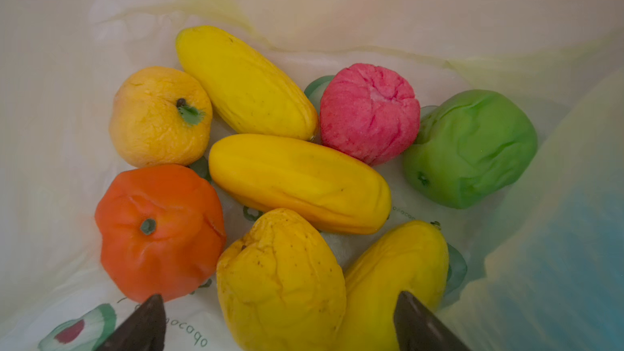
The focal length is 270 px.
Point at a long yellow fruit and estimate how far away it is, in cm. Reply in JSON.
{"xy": [276, 172], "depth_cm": 16.9}
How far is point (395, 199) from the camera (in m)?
0.217
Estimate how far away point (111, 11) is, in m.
0.263
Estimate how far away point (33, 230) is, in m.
0.193
